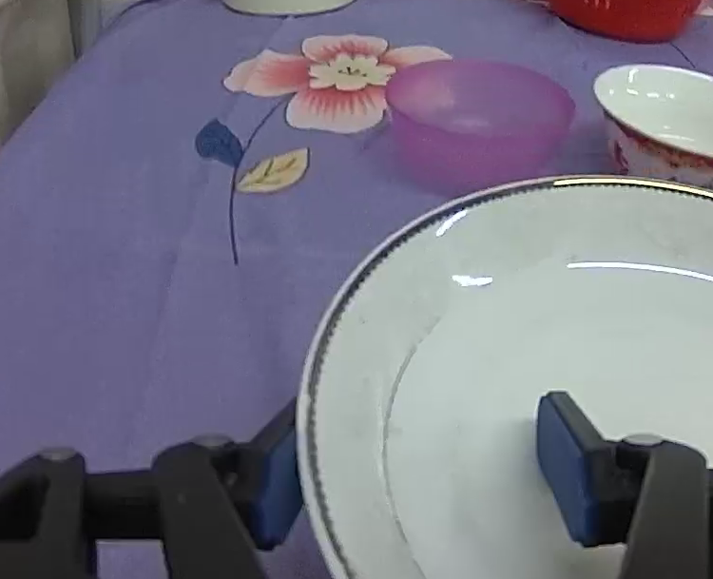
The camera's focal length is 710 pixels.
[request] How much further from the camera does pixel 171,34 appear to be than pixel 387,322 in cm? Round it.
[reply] 38cm
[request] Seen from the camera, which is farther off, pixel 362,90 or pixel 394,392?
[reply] pixel 362,90
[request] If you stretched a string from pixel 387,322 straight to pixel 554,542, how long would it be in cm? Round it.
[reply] 6cm
